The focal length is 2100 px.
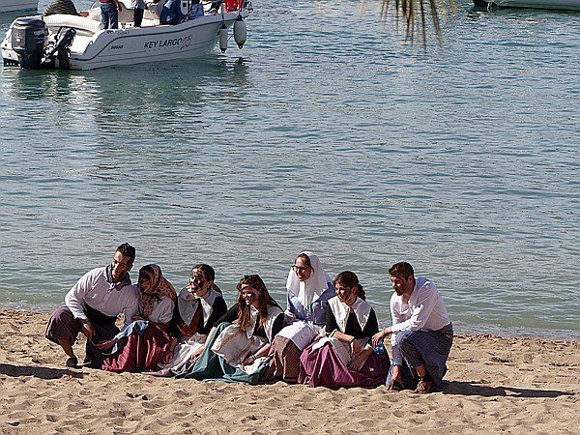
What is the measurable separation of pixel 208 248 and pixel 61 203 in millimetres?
4824

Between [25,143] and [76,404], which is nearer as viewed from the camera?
[76,404]

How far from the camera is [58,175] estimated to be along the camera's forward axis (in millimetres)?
31908

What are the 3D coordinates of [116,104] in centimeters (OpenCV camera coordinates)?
(-362, -235, 4386)

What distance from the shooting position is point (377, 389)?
1440 cm

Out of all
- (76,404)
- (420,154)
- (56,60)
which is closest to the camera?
(76,404)

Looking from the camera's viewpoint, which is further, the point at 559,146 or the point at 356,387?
the point at 559,146

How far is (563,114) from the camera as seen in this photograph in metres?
41.2

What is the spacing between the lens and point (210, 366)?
15.0 metres

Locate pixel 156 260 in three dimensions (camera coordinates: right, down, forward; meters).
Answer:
(-1.48, 0.48, 23.24)

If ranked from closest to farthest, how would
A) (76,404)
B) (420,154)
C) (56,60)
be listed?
(76,404)
(420,154)
(56,60)

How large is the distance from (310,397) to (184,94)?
3249 centimetres

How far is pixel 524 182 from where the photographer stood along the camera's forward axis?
102 ft

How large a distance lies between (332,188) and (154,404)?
55.5ft

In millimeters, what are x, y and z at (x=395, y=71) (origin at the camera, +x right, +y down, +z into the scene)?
(2561, -3544, 50858)

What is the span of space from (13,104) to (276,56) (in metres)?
13.0

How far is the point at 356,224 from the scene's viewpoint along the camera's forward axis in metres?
26.6

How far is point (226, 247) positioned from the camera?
2434 cm

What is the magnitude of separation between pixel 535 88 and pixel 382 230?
21.4 meters

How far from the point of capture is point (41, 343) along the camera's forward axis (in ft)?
55.7

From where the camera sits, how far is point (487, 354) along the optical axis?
56.2 feet

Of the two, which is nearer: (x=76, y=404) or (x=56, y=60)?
(x=76, y=404)

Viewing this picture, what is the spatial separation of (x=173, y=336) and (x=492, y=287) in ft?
22.6
